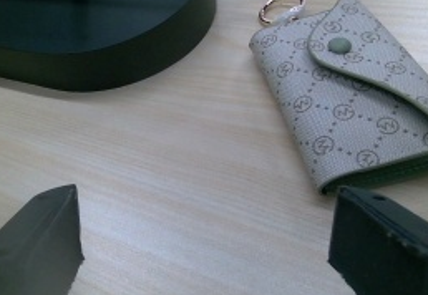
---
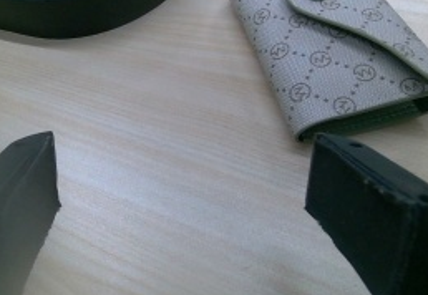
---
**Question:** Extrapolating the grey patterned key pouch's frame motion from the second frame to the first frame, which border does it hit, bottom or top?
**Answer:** Bottom

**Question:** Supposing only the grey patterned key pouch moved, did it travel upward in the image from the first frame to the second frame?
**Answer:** Yes

